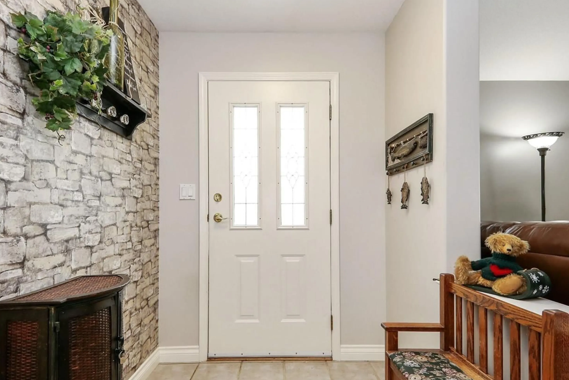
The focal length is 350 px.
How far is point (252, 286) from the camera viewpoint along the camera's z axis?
2749 millimetres

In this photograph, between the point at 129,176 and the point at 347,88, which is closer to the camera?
the point at 129,176

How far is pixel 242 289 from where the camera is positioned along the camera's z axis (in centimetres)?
275

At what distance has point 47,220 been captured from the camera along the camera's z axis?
1.46 meters

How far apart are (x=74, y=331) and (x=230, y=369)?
5.37 ft

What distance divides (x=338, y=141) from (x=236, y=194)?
0.91 meters

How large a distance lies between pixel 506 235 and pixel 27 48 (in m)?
1.92

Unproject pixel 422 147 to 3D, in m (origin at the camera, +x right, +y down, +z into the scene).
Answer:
(0.78, -0.24, 2.02)

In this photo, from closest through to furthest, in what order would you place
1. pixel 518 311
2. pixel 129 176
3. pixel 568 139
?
pixel 518 311
pixel 129 176
pixel 568 139

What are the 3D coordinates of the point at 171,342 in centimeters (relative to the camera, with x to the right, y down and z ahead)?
(-89, 120, 271)

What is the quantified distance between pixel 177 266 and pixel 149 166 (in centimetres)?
80

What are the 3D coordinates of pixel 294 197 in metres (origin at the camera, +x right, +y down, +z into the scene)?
(0.08, 0.06, 2.80)

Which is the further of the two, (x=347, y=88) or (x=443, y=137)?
(x=347, y=88)

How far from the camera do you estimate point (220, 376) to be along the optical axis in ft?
7.94

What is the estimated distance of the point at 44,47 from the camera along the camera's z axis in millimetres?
1271

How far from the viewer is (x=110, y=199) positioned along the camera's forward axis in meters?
2.01

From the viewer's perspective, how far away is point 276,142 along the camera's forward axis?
2.82 metres

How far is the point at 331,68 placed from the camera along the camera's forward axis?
9.39 ft

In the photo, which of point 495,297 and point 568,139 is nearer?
point 495,297

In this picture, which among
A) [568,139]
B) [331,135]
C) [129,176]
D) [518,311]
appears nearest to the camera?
[518,311]

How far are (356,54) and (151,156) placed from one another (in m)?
1.78

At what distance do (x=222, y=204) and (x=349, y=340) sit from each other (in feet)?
4.79

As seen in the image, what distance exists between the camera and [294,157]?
282cm
